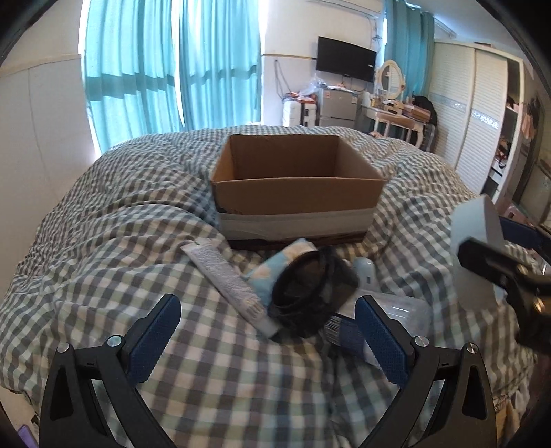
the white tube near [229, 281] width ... 0.026 m.
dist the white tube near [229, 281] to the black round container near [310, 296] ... 0.072 m.
